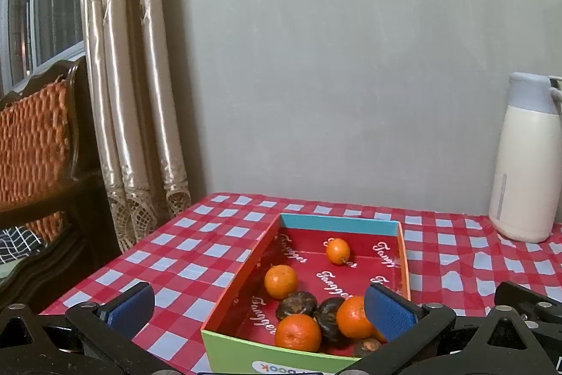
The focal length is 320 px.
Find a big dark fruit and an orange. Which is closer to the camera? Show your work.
Big dark fruit: at (302, 301), depth ≈ 30.8 cm
Orange: at (297, 332), depth ≈ 25.8 cm
Comparison: 25.8 < 30.8
Closer to the camera: orange
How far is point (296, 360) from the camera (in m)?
0.215
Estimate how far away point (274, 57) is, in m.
0.599
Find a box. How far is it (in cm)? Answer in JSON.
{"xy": [233, 319], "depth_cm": 30.1}
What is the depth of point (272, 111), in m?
0.646
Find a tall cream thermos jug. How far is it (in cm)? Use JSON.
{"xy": [528, 173], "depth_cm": 35.1}
